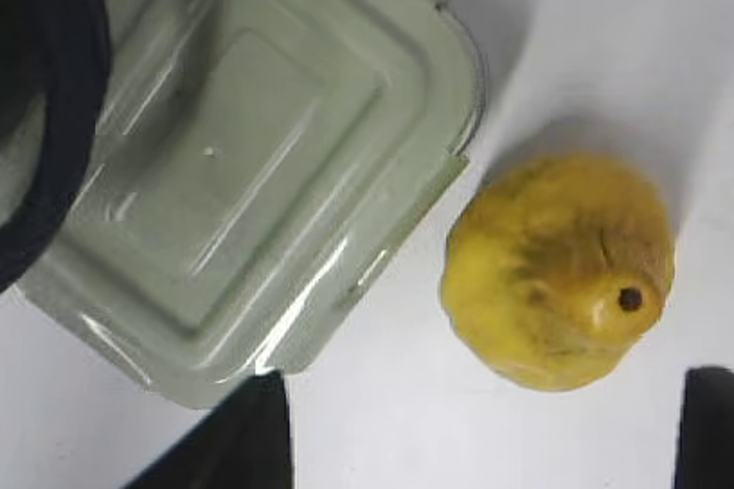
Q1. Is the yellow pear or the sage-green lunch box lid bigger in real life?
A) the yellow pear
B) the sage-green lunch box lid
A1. B

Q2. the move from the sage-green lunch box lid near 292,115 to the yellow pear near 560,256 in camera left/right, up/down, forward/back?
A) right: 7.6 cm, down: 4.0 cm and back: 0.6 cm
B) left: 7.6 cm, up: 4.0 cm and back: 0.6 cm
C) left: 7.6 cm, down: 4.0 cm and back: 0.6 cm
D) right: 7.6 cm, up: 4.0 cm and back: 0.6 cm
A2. A

